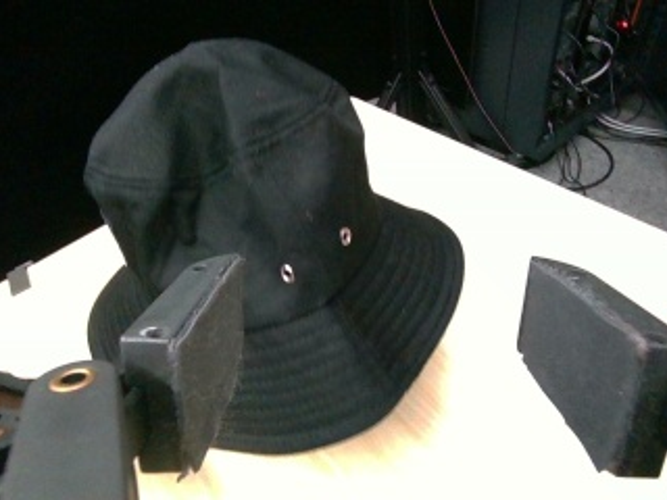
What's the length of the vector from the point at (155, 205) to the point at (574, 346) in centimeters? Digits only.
20.0
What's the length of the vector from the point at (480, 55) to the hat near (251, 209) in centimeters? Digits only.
140.2
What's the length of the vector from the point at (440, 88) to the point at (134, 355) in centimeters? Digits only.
165.9
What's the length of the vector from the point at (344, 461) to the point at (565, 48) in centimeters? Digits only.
149.2
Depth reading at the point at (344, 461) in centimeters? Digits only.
33.2
